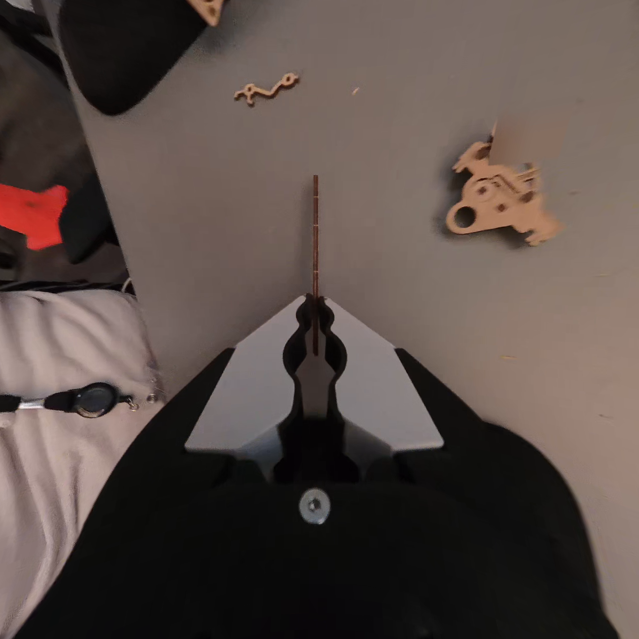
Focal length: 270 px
What distance is there between pixel (277,297) and pixel (625,273) (millimeters)?
=> about 171 mm
Who's closer to the camera, pixel (386,62) or pixel (247,636)?
=> pixel (247,636)
For this image, determine the depth of pixel (277,297). [millimeters]
=> about 175 mm
Give me the direct distance from pixel (190,185) to pixel (386,62). [millimeters]
=> about 150 mm
Estimate the camera's range to pixel (397,611). [millimeters]
=> about 39 mm
Is pixel (625,273) less than 220 mm from the camera? Answer yes or no.
=> yes
As seen in the photo, which lies farther from the camera: pixel (190,185) or pixel (456,209)?
=> pixel (190,185)
Could you work out the distance between pixel (247,636) and pixel (397,611) (millimeters)?
=> about 21 mm
